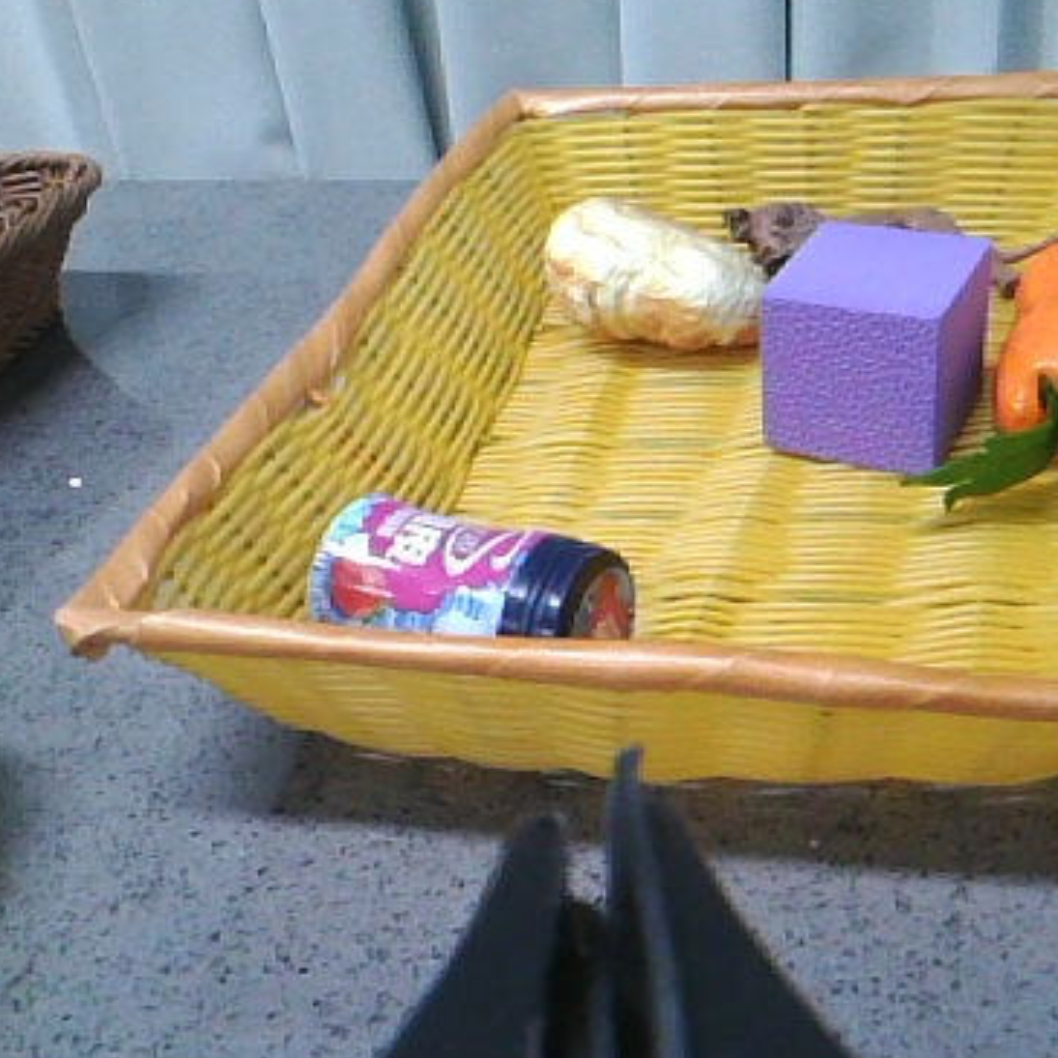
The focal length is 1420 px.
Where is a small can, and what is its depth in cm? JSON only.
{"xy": [398, 563], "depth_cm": 37.2}
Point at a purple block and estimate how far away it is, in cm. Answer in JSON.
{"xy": [876, 314], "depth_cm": 44.4}
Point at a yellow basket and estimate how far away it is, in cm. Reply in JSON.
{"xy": [836, 627], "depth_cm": 40.9}
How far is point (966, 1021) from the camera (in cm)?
30.3
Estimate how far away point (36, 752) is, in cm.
40.6
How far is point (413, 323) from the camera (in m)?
0.516
